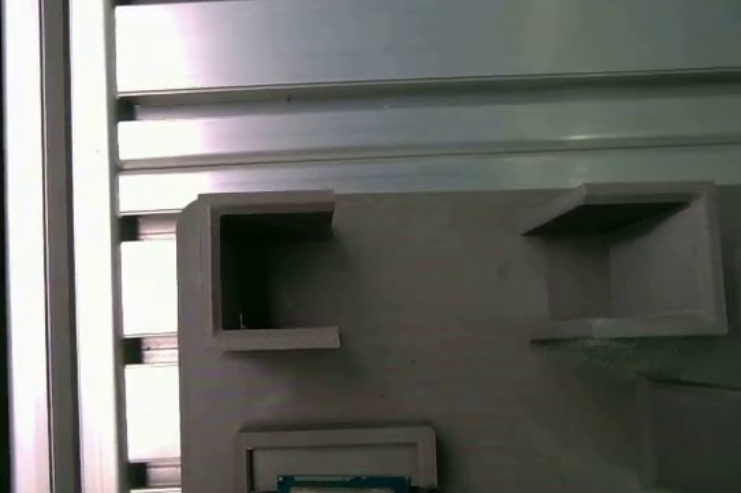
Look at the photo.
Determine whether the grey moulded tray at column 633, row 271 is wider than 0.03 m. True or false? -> True
